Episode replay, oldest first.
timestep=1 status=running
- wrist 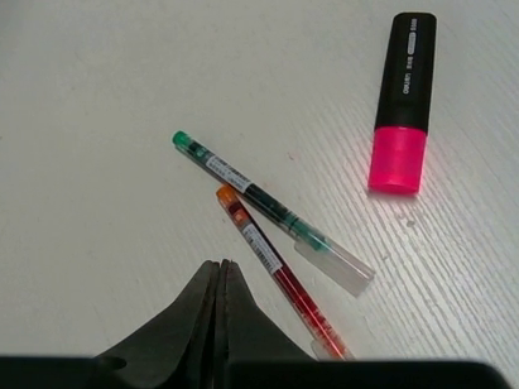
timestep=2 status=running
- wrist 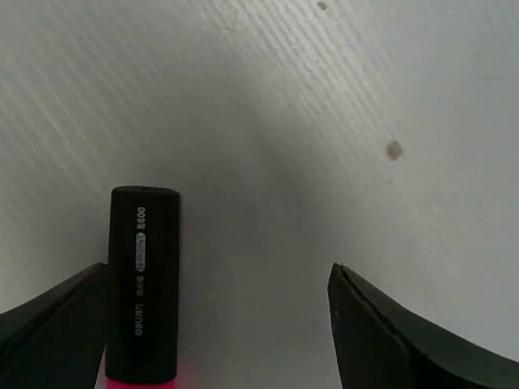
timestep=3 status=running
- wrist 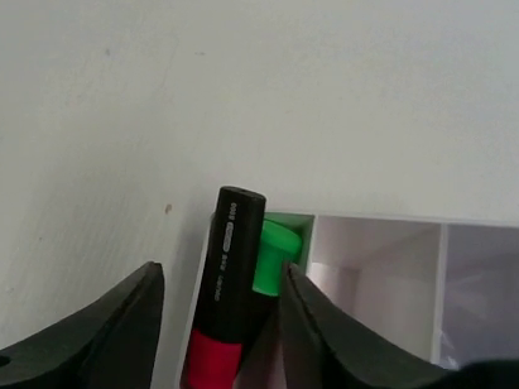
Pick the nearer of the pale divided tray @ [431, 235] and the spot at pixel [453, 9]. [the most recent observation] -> the pale divided tray @ [431, 235]
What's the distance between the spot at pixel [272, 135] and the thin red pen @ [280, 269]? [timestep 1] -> about 8.0 cm
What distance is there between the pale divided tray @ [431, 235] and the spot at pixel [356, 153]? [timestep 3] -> about 13.5 cm
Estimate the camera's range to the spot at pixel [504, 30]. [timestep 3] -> about 39.1 cm
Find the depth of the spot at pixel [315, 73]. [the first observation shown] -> about 29.9 cm
